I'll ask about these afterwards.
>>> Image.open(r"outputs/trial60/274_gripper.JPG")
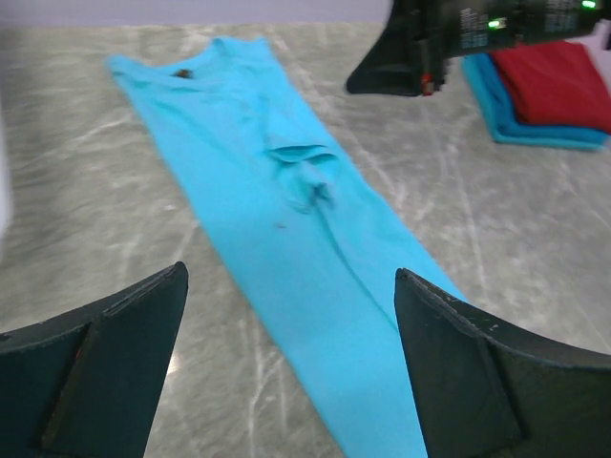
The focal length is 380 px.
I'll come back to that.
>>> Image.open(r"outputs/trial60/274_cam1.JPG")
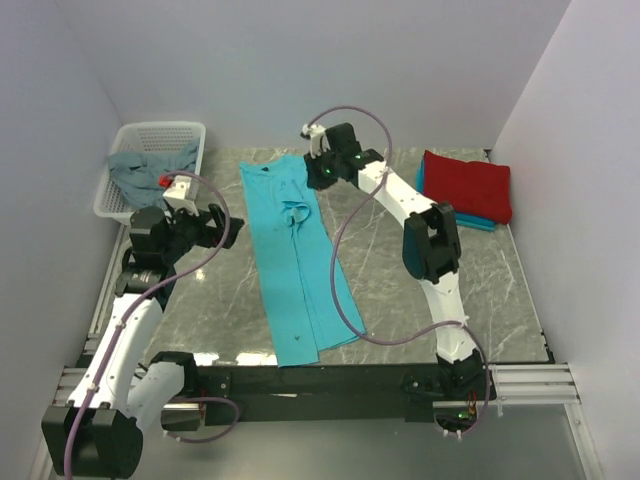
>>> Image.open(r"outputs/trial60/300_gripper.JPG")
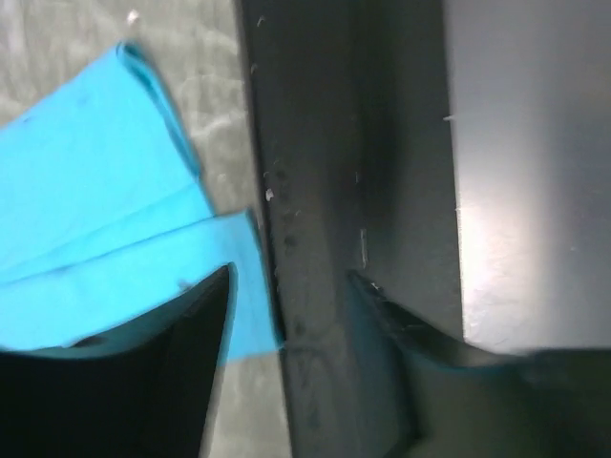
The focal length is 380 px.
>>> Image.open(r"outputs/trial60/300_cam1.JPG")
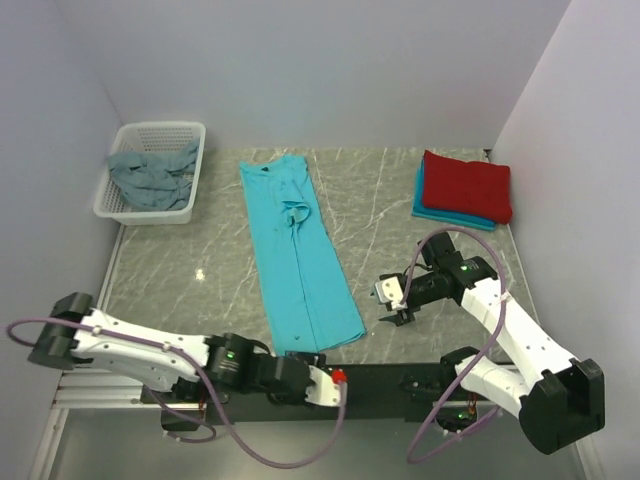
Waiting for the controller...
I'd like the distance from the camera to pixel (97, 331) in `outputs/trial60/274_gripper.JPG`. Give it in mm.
approximately 86 mm
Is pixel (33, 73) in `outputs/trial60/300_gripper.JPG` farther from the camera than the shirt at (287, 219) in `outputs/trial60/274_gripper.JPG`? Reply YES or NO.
NO
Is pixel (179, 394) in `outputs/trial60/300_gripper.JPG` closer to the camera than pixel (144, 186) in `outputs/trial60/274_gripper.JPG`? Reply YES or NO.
YES
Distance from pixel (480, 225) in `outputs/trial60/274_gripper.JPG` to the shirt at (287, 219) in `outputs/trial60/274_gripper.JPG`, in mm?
approximately 273 mm
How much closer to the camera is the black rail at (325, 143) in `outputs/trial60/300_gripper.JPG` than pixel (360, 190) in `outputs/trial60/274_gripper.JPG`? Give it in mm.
235 mm
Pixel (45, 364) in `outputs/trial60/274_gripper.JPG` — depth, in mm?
approximately 69 mm
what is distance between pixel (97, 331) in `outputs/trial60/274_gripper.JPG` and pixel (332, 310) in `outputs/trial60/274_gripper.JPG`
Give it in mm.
approximately 317 mm
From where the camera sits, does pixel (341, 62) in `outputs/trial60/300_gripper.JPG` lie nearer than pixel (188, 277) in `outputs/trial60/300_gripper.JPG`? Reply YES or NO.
YES
